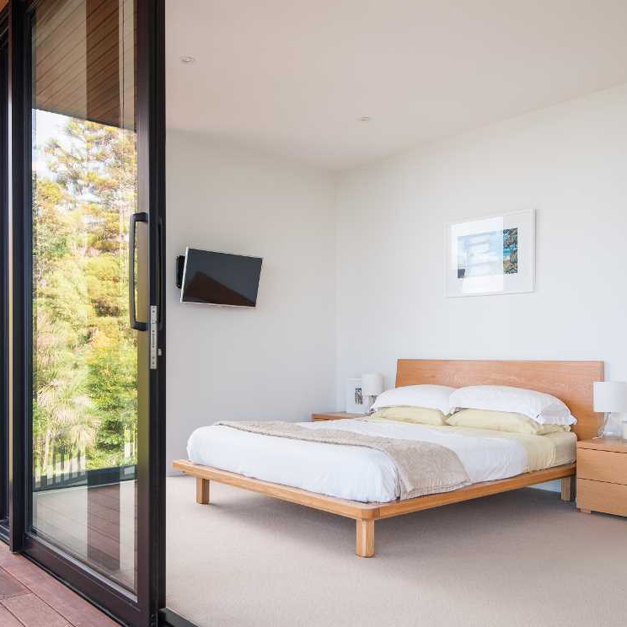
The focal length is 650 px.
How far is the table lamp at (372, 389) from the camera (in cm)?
582.4
